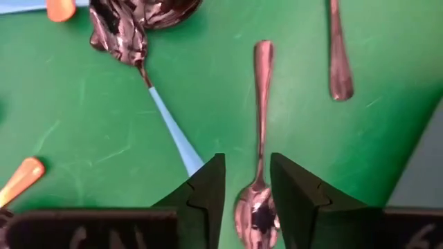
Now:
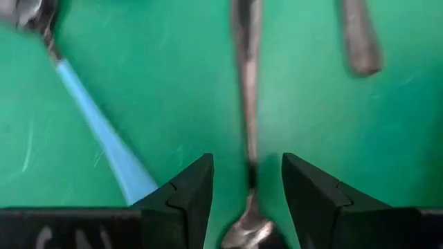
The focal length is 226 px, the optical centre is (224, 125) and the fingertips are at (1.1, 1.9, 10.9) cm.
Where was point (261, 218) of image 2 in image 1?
[264, 186]
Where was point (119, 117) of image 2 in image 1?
[181, 120]
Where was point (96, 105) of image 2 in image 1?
[168, 112]
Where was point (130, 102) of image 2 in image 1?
[188, 111]
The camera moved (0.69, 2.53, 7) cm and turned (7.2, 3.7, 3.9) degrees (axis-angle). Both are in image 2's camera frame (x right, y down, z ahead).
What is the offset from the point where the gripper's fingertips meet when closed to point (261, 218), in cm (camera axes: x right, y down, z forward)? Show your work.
Same point in image 1: (264, 186)
Lens distortion: small
With the camera's turn undone = (264, 186) rotated by (-7.2, -3.7, -3.9) degrees = (256, 214)
Disparity in x = 256 - 261 = -5 px, too small to triangulate
Estimated depth: about 11.9 cm
Right of the camera = (x - centre x) * depth / focal length = (261 - 224) * 11.9 / 226 = 1.9 cm
Down from the camera = (y - centre y) * depth / focal length = (218 - 125) * 11.9 / 226 = 4.9 cm
From the fingertips = (right, down, depth) - fingertips = (1.9, 4.9, 11.9) - (1.1, 1.9, 10.9) = (0.8, 3.0, 1.0) cm
Between the fingers? no
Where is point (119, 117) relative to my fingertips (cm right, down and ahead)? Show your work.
Same point in image 1: (181, 120)
Lens distortion: small
With the camera's turn undone = (181, 120) rotated by (-7.2, -3.7, -3.9) degrees = (166, 152)
Disparity in x = 166 - 119 = 47 px
Pixels from centre = 166 - 224 = -58 px
Depth = (focal length * move right - pixels from centre * move ahead) / disparity = (226 * 0.69 - (-58) * 7) / 47 = (155.94 - (-406)) / 47 = 561.94 / 47 = 12.0 cm
Right of the camera = (x - centre x) * depth / focal length = (119 - 224) * 12.0 / 226 = -5.6 cm
Down from the camera = (y - centre y) * depth / focal length = (117 - 125) * 12.0 / 226 = -0.4 cm
From the fingertips = (right, down, depth) - fingertips = (-5.6, -0.4, 12.0) - (1.1, 1.9, 10.9) = (-6.7, -2.3, 1.1) cm
Between the fingers? no
